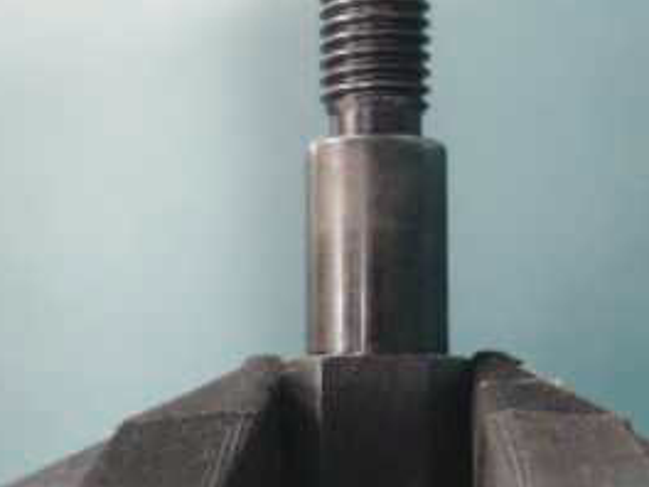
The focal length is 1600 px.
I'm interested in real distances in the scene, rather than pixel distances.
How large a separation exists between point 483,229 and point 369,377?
0.424 feet

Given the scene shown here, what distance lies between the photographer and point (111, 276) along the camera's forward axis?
0.953 ft

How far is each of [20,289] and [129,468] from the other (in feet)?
0.594

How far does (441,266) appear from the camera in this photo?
16.1 cm

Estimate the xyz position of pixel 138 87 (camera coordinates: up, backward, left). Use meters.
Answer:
(0.029, -0.307, 0.035)

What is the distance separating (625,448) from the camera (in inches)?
4.75

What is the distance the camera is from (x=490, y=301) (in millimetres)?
273

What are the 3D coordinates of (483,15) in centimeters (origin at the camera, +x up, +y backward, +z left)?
(4.2, -30.0, -2.9)

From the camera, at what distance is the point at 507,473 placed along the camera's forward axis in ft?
0.409

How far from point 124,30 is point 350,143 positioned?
162 millimetres

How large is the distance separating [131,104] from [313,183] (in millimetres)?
149

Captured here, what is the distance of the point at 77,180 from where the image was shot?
30.0 centimetres

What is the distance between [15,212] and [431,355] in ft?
0.522

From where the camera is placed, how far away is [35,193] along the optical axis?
0.986 feet

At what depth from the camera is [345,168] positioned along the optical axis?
0.159 metres

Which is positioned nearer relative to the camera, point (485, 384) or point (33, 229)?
point (485, 384)

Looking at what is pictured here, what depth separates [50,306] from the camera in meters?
0.290

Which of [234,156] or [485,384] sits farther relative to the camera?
[234,156]

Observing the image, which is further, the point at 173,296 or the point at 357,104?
the point at 173,296

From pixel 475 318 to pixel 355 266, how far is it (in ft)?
0.387

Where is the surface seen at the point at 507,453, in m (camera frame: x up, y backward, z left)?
(-0.017, -0.127, -0.015)
